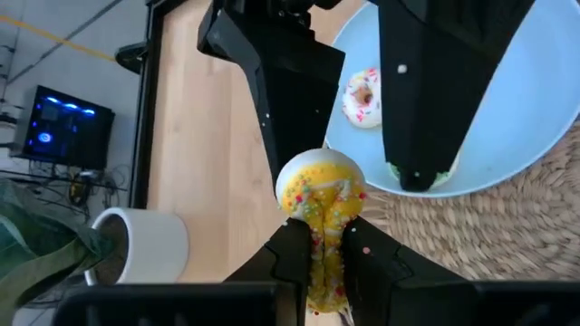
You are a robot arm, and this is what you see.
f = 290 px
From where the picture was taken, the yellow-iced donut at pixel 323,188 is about 3.7 in away.
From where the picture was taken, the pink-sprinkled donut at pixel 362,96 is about 9.6 in away.
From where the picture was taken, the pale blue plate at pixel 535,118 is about 7.5 in away.
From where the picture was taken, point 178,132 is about 16.3 in away.
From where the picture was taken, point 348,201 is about 3.6 in away.
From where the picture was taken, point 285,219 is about 11.6 in away.
